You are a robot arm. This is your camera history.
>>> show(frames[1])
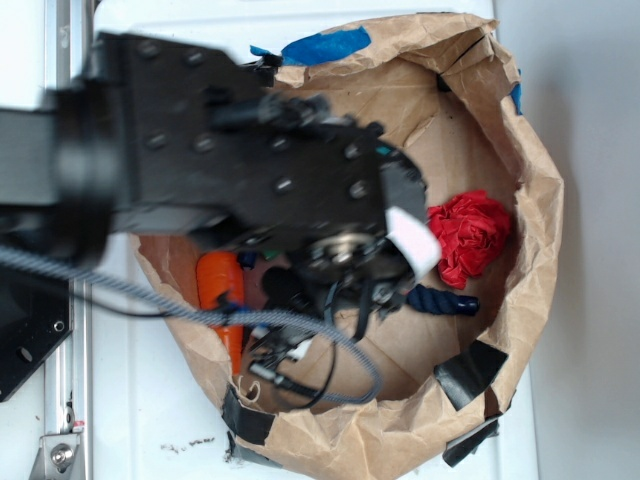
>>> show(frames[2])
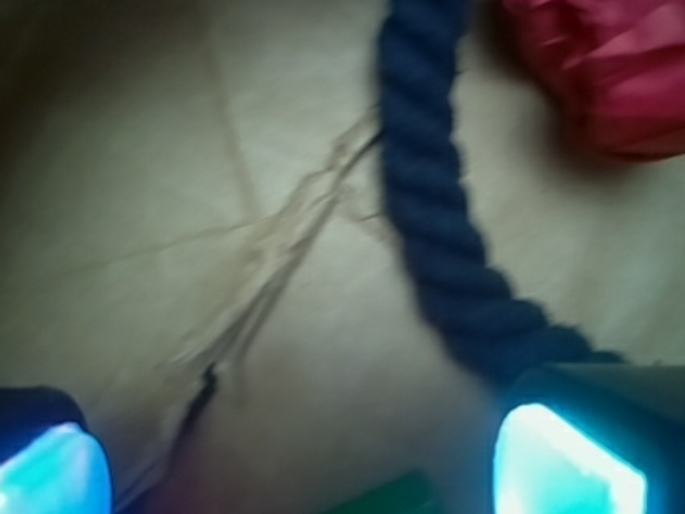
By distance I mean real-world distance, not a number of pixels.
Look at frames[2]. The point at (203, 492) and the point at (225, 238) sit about 5.9 centimeters from each other.
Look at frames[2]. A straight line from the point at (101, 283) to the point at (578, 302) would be 11.0 centimeters long.
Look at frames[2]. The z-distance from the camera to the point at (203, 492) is 11.9 centimeters.
